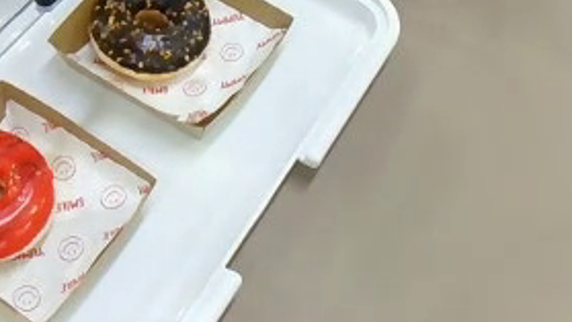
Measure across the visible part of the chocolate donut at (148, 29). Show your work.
True size ≈ 9.1 cm
Opposite edges: (91, 26), (210, 26)
Size in pixels = 210 - 91 = 119 px
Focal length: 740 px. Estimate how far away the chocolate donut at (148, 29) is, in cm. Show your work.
Distance from the camera = focal length · true size / size in pixels = 740 · 9.1 / 119 = 56.6 cm
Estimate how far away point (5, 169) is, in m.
0.467
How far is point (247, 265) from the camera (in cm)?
49.9
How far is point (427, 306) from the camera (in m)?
0.503
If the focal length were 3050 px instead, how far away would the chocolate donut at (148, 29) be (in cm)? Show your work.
Distance from the camera = focal length · true size / size in pixels = 3050 · 9.1 / 119 = 233.2 cm
